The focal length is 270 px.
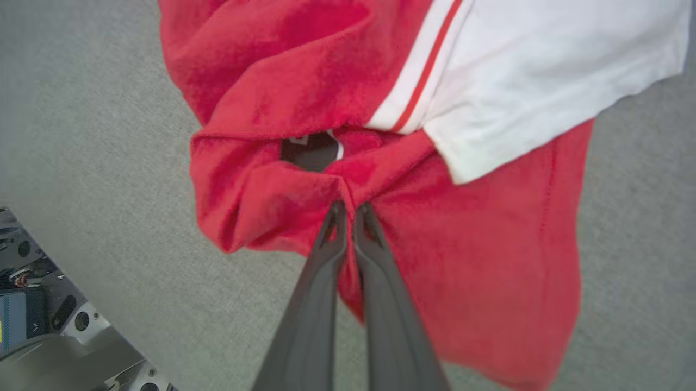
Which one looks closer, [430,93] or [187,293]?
[430,93]

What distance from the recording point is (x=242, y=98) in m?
0.109

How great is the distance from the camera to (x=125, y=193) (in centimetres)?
15.1

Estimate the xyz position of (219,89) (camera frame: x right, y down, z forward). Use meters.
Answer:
(-0.059, -0.048, 0.123)

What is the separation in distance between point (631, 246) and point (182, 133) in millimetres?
233

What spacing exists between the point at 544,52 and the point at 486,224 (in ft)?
0.246

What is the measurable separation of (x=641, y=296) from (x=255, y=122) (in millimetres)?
190

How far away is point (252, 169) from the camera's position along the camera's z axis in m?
0.116

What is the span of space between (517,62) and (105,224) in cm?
23.0

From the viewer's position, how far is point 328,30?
0.112 meters

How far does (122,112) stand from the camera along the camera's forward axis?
0.505 ft

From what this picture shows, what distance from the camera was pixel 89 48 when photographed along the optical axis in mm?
160

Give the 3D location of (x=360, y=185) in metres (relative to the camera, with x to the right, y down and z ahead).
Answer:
(0.006, -0.003, 0.111)

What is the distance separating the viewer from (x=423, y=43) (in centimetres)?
11.7

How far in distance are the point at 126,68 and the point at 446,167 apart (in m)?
0.192

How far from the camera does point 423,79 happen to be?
0.115 metres

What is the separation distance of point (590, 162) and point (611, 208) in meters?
0.023

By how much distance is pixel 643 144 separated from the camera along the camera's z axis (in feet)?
0.399

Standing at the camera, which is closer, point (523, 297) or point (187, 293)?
point (523, 297)

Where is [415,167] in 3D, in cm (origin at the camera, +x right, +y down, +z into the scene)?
(3.1, -1.2, 12.0)
